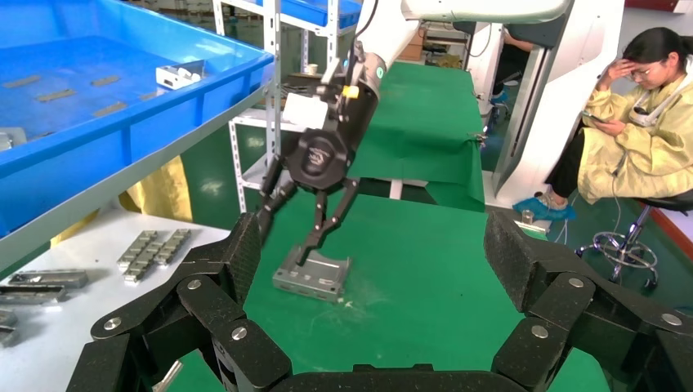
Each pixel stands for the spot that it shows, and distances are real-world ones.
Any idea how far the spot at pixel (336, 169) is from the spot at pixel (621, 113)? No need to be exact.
About 174 cm.

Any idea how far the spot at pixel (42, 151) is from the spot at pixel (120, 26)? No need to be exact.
About 43 cm.

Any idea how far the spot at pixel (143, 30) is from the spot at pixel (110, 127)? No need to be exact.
About 36 cm.

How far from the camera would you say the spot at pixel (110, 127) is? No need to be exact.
It's roughly 26 cm from the lens.

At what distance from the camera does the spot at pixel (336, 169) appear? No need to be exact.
About 35 cm from the camera.

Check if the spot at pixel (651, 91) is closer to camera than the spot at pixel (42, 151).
No.

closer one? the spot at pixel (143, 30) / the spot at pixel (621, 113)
The spot at pixel (143, 30) is nearer.

